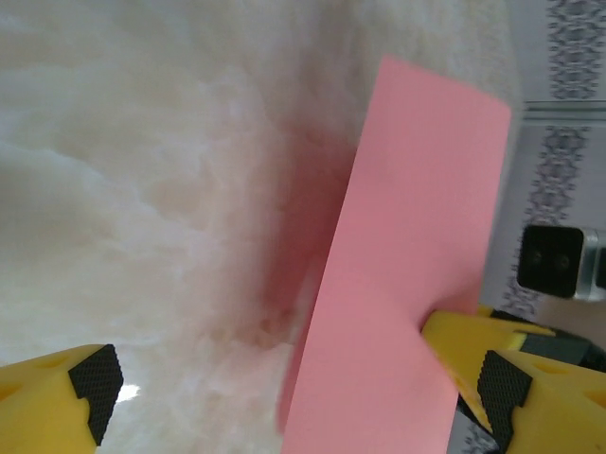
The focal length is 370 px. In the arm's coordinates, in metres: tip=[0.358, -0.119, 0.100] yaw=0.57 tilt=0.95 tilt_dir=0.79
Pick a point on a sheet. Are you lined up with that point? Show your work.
Sheet: at (407, 274)
Going straight down, the gripper lands at: (120, 280)
Error right in the image ~ 0.094 m
Error up in the image ~ -0.008 m
Image right, in the arm's axes = (cos(yaw), sin(yaw)) = (cos(0.57), sin(0.57)) = (0.842, 0.540)
Image up, in the arm's axes = (-sin(yaw), cos(yaw)) = (-0.540, 0.842)
Move = error right * image right + error up * image up = 0.094 * (0.842, 0.540) + (-0.008) * (-0.540, 0.842) = (0.083, 0.044) m
Goal = tip + move = (0.358, -0.119) + (0.083, 0.044) = (0.441, -0.075) m
Distance to move = sqrt(0.083**2 + 0.044**2) = 0.094 m
Lined up (within 0.02 m)? 0.094 >= 0.02, so no
